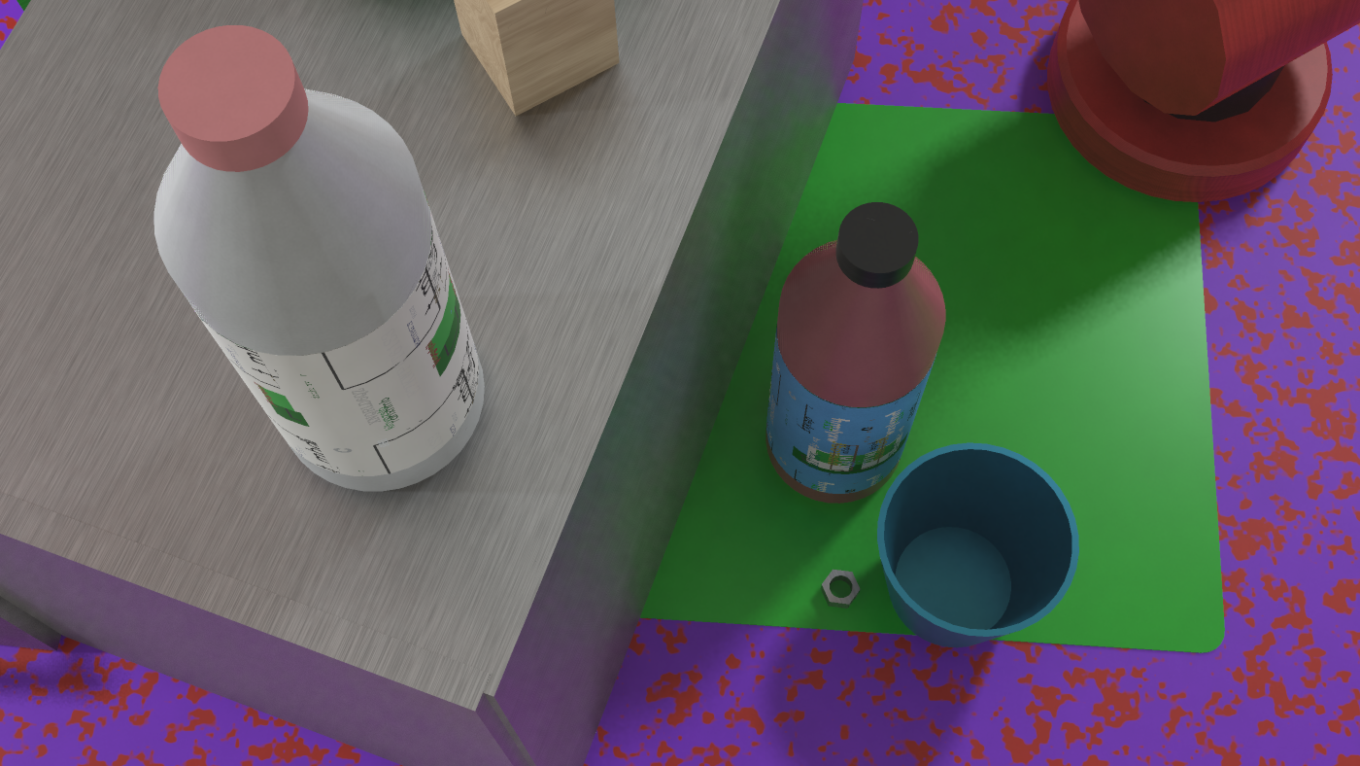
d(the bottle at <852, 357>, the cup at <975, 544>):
7.0 inches
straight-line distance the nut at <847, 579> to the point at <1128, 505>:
5.7 inches
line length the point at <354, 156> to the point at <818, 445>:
14.7 inches
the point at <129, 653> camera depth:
28.5 inches
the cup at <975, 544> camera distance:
30.4 inches
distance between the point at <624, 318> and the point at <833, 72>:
12.7 inches
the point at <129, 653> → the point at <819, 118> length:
16.6 inches
